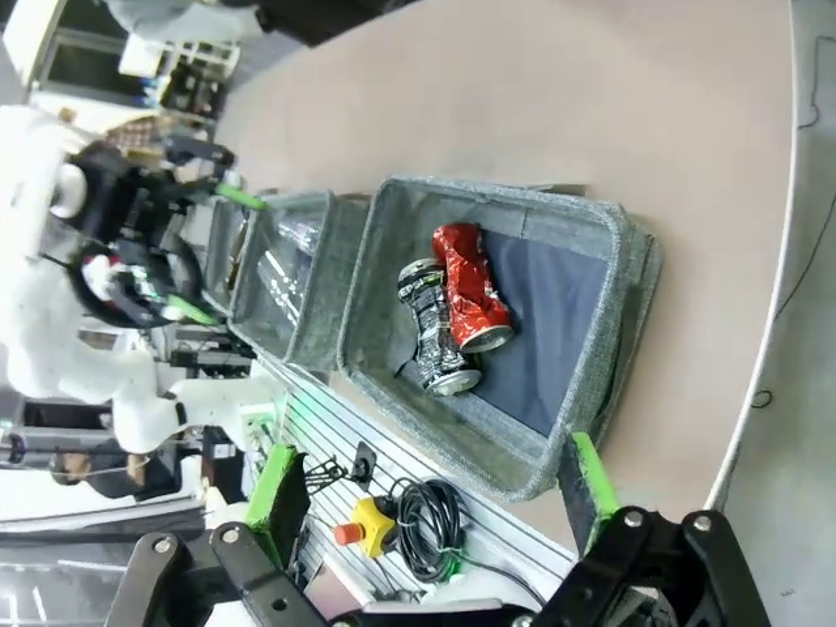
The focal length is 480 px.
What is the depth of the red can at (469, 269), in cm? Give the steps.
Actual size ≈ 12.7 cm
Opposite edges: (459, 223), (487, 351)
Size in the image = √((487 − 459)² + (351 − 223)²) = 131 px
Depth = focal length × actual size / size in the image = 480 × 12.7 / 131 = 46.5 cm
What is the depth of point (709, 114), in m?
0.30
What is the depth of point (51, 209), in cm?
27.1
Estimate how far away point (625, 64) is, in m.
0.36
